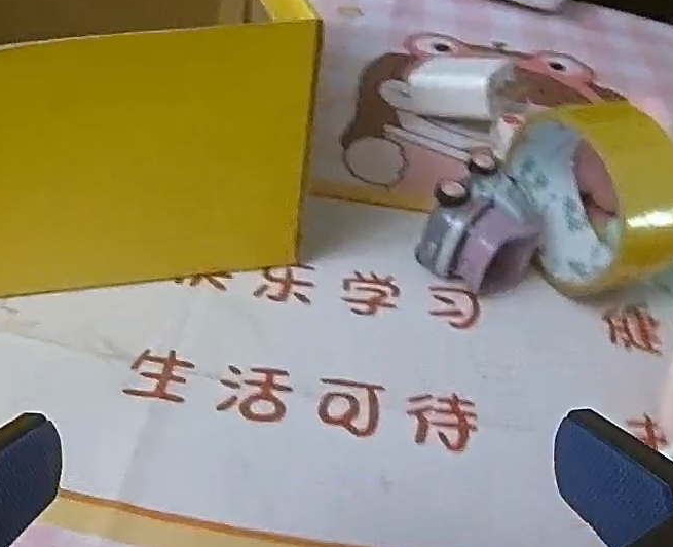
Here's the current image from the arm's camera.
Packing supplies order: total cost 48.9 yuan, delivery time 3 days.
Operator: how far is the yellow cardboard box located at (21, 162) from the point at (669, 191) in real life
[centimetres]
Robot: Roughly 26.1 centimeters.
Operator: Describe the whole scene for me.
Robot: A yellow box stands at the left, and a roll of yellow tape stands on its edge at the right beside a small purple and gray object. A white cylindrical item lies behind them, on a surface printed with a cartoon and Chinese writing. The dark blue tips of a gripper show at the lower left and lower right.
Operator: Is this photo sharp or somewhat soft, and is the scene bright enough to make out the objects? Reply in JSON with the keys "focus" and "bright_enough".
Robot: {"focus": "somewhat soft", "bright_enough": true}
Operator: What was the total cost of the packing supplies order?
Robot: The total cost was 48.9 yuan.
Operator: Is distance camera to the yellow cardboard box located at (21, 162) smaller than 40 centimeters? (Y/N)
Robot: Y.
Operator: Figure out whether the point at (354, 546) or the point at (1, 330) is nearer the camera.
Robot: It looks like the point at (354, 546) is nearer.
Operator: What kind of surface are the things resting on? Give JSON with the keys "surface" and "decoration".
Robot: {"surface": "a printed mat or cover", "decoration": "red Chinese characters, a cartoon figure and pink checks"}
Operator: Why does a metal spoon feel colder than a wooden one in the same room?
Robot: Metal conducts heat away from your hand faster than wood does, so it feels colder.
